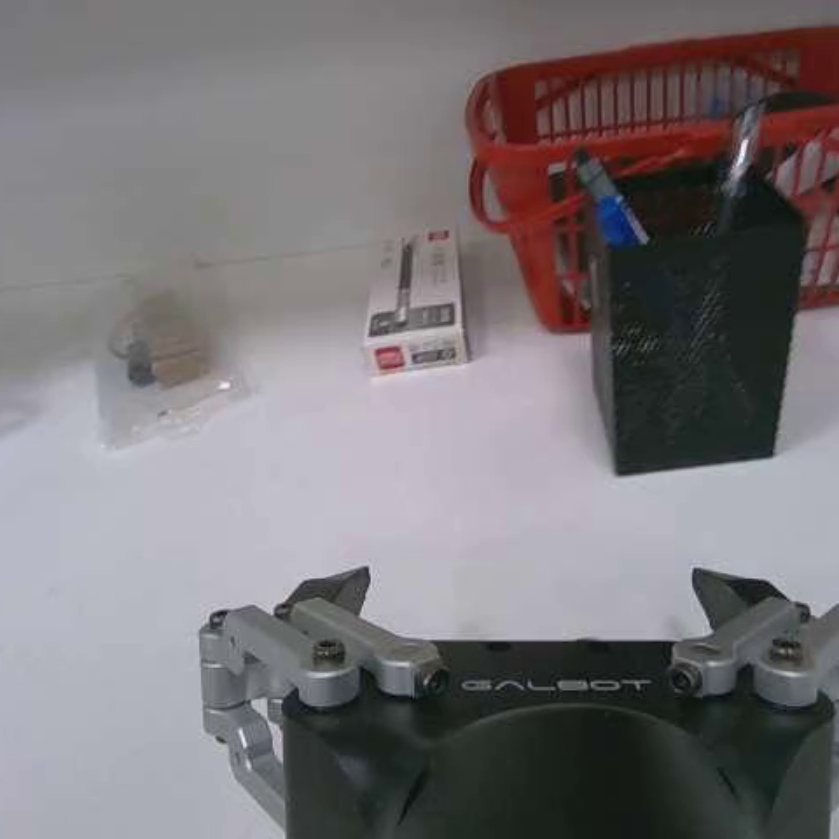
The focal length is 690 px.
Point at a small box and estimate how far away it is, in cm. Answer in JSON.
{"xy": [415, 313], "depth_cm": 39.7}
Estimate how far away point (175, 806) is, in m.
0.218
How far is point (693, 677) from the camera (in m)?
0.120
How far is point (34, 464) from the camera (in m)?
0.370
